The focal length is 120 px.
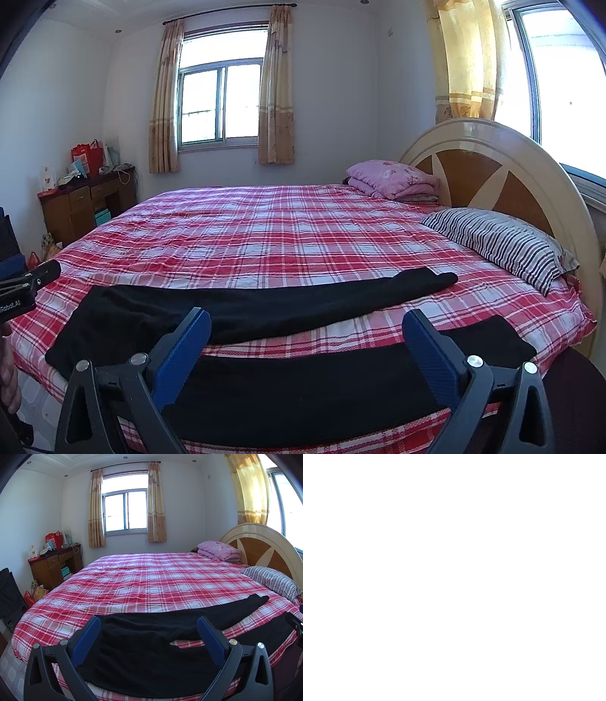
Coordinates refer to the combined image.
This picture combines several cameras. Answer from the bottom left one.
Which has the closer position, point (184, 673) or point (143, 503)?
point (184, 673)

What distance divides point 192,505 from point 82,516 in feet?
7.843

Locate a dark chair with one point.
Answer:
(9,596)

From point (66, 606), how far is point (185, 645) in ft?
1.678

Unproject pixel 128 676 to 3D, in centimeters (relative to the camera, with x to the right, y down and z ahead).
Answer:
(-4.7, 21.7, 20.7)

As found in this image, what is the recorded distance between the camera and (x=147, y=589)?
0.606 meters

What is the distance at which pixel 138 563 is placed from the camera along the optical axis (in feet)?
3.442

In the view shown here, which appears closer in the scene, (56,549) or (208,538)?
(56,549)

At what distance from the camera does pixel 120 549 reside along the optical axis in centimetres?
231.6

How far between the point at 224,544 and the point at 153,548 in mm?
1446

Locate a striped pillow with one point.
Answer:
(272, 581)

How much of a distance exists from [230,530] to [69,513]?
325.3 centimetres

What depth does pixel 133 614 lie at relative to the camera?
0.418m

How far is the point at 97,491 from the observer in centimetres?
168.4

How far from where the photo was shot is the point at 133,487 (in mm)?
1819

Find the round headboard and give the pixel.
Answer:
(265, 543)

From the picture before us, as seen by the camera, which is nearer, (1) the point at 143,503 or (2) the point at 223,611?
(2) the point at 223,611

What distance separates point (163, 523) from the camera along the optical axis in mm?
2021

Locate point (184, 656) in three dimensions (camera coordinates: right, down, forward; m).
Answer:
(0.092, 0.185, 0.244)

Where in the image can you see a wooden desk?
[55, 566]

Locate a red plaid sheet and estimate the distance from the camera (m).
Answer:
(148, 577), 0.743 m

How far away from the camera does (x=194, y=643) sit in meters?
0.288
